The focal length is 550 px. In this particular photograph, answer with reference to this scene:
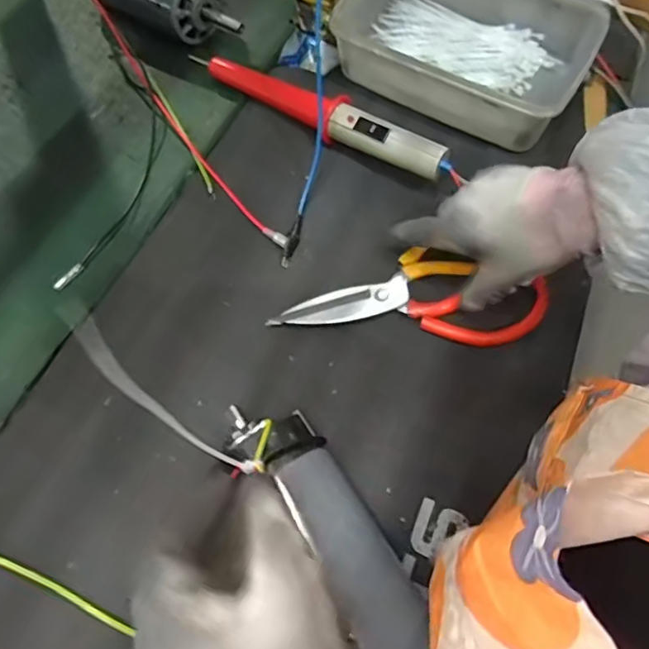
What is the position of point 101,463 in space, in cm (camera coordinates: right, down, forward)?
(-14.5, 8.8, 37.8)

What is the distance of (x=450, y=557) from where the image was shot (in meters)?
0.236

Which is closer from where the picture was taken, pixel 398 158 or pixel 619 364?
pixel 398 158

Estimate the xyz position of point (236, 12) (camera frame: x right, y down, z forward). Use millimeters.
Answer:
(-96, -336, 554)

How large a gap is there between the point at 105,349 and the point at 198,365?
0.164 metres

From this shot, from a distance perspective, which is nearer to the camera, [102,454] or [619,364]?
[102,454]

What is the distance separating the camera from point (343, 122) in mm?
442

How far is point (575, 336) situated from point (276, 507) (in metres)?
0.260

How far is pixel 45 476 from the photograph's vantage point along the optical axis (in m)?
0.375

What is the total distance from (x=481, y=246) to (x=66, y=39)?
1.642 feet

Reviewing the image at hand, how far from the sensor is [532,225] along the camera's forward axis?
0.319 meters

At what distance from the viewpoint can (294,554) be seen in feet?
0.798

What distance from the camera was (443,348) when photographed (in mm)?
401

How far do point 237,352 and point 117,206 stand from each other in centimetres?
16.9

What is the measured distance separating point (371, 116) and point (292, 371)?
0.725 ft

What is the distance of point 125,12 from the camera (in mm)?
540

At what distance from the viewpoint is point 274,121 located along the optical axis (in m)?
0.491

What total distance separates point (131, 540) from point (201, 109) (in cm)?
36.7

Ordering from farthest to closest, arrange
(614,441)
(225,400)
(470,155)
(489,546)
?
(470,155), (225,400), (614,441), (489,546)

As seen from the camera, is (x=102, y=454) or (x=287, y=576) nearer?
(x=287, y=576)

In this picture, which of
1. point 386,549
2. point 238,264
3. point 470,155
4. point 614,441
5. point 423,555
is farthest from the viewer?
point 470,155

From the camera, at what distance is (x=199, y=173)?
1.525 feet

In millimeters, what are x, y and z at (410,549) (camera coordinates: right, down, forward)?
(54, 137, 357)
